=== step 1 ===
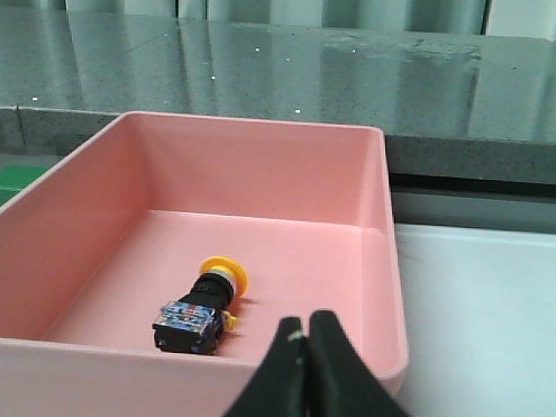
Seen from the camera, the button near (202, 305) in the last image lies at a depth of 36.3 centimeters.
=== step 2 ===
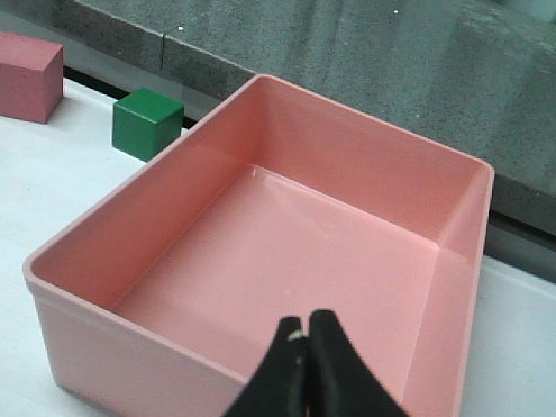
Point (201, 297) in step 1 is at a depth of 37.3 centimeters.
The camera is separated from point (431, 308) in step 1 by 41.9 centimeters.
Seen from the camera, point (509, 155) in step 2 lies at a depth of 51.3 centimeters.
